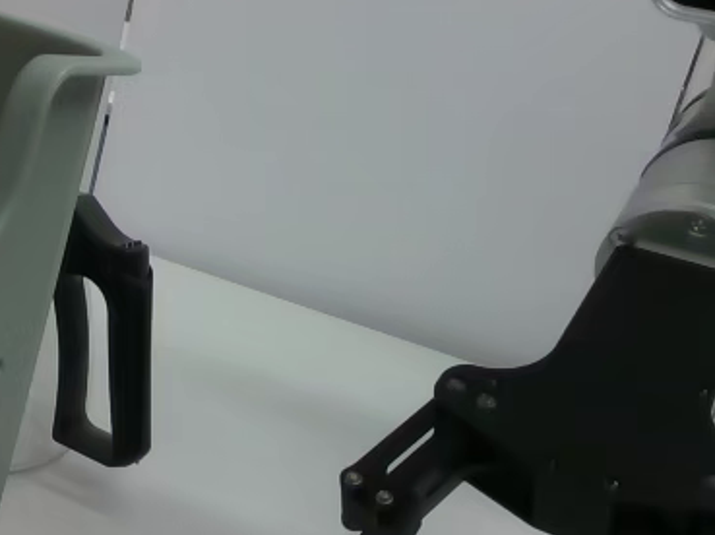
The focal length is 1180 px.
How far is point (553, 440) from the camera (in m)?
0.328
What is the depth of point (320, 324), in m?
0.820
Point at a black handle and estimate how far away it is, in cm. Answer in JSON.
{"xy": [99, 254], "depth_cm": 45.8}
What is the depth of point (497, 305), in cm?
83.4
